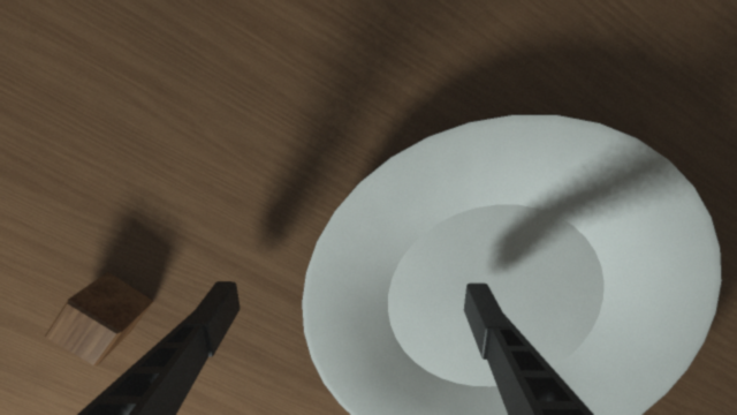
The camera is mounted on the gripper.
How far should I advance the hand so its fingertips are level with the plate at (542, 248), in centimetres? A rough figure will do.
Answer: 1 cm
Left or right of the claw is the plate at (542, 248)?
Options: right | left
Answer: right
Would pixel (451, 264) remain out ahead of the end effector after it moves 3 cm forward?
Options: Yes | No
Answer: No
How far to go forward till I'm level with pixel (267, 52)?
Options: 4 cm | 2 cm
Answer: 2 cm
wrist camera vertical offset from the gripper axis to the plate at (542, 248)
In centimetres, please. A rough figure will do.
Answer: up 2 cm
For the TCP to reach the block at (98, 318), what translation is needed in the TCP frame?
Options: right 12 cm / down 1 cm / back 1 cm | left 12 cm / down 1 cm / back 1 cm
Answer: left 12 cm / down 1 cm / back 1 cm
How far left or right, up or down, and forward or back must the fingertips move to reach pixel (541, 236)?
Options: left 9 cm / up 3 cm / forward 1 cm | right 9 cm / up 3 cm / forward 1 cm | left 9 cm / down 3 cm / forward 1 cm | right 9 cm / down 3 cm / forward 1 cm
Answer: right 9 cm / up 3 cm / forward 1 cm
